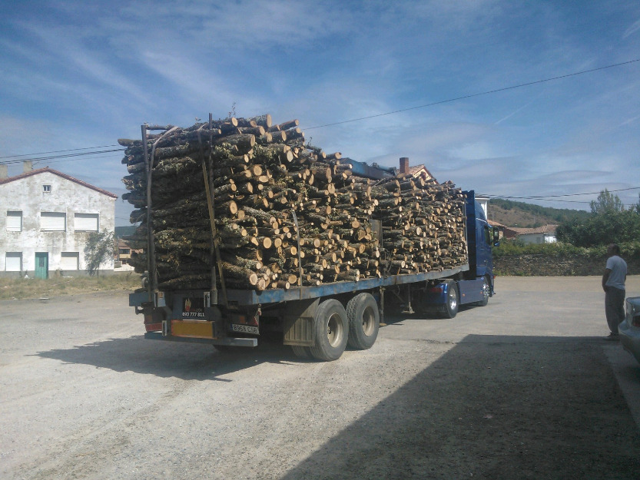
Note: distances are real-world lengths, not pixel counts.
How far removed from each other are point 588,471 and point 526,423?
114cm

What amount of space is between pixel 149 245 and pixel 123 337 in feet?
15.9

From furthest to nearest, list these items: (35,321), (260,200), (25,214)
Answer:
(25,214) > (35,321) > (260,200)

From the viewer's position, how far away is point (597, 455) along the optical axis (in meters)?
4.25

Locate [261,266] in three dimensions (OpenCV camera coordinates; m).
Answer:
(-0.82, 0.37, 7.10)

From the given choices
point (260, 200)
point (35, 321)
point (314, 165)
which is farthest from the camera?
point (35, 321)

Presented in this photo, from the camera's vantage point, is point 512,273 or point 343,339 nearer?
point 343,339

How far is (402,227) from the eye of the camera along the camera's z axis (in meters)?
11.8

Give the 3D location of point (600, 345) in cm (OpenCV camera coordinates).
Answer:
(502, 189, 905)

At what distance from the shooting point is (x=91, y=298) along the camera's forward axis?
922 inches

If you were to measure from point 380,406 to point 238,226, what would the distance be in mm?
3047

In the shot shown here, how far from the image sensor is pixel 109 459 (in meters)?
4.47

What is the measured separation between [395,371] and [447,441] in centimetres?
283

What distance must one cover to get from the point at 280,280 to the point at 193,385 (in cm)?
191

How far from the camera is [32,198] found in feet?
123

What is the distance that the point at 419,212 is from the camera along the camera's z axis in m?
12.8

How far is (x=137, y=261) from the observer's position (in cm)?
835

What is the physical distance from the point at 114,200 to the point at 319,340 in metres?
38.0

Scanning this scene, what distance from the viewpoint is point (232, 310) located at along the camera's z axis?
7.52 m

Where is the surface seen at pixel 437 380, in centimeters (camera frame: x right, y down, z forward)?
(160, 191, 685)

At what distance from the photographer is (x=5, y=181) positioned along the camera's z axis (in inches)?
1430

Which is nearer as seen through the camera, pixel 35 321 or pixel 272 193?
pixel 272 193

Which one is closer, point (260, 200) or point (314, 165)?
point (260, 200)
